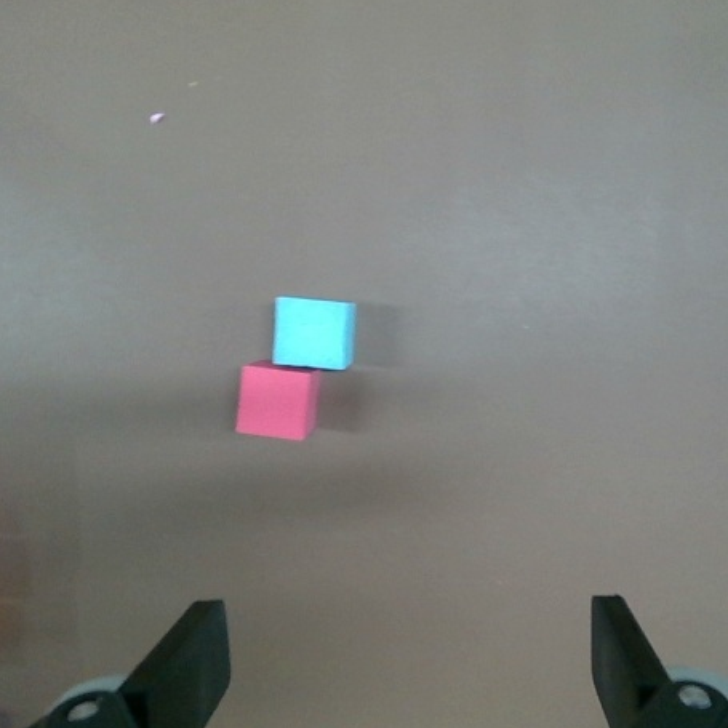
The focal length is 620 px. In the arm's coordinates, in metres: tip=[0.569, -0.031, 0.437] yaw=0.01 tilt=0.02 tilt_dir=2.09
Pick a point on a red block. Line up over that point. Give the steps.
Red block: pixel (276, 394)
Going straight down, the gripper lands at: (440, 396)
Gap right in the image: about -0.142 m
Gap up in the image: about 0.011 m
Image right, in the arm's axes = (cos(yaw), sin(yaw)) = (cos(0.01), sin(0.01)) = (1.000, 0.010)
Image up, in the arm's axes = (-sin(yaw), cos(yaw)) = (-0.010, 1.000)
Move = gap right * image right + gap up * image up = -0.142 * (1.000, 0.010) + 0.011 * (-0.010, 1.000) = (-0.142, 0.010) m
Target = tip + move = (0.569, -0.031) + (-0.142, 0.010) = (0.427, -0.021) m
Length of the move = sqrt((-0.142)^2 + 0.010^2) = 0.142 m
Lined up to begin with (within 0.02 m)? 0.142 >= 0.02, so no
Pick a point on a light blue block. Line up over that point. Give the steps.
Light blue block: pixel (314, 330)
Going straight down, the gripper lands at: (440, 396)
Gap right in the image: about -0.106 m
Gap up in the image: about 0.067 m
Image right, in the arm's axes = (cos(yaw), sin(yaw)) = (cos(0.01), sin(0.01)) = (1.000, 0.010)
Image up, in the arm's axes = (-sin(yaw), cos(yaw)) = (-0.010, 1.000)
Move = gap right * image right + gap up * image up = -0.106 * (1.000, 0.010) + 0.067 * (-0.010, 1.000) = (-0.107, 0.066) m
Target = tip + move = (0.569, -0.031) + (-0.107, 0.066) = (0.462, 0.035) m
Length of the move = sqrt((-0.107)^2 + 0.066^2) = 0.126 m
Lined up to begin with (within 0.02 m)? 0.126 >= 0.02, so no
